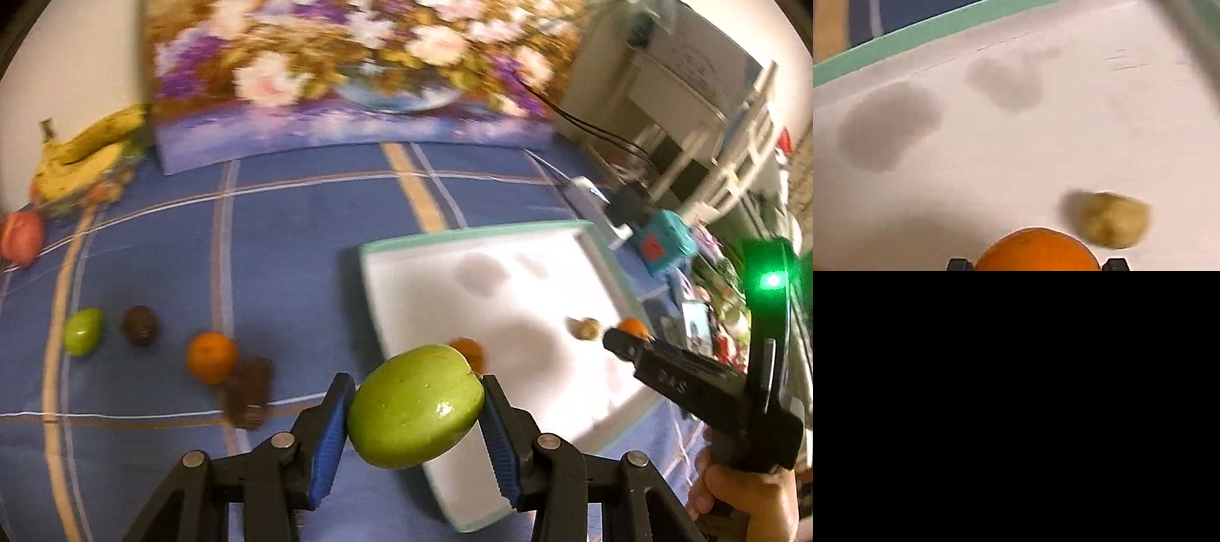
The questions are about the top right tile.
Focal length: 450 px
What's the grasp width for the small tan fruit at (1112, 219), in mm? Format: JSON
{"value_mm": 28}
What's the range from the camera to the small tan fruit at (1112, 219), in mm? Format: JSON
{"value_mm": 170}
